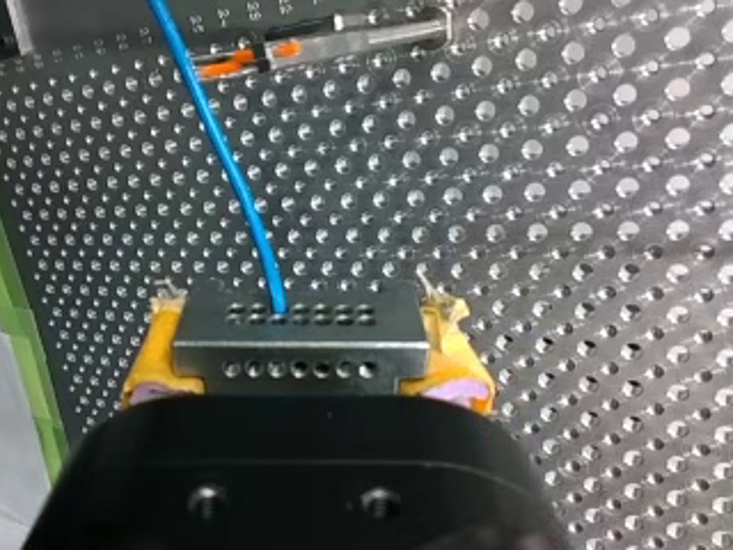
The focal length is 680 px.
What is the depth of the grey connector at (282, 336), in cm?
11.5
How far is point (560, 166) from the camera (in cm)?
32.2
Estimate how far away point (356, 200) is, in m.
0.38
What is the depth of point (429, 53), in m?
0.33
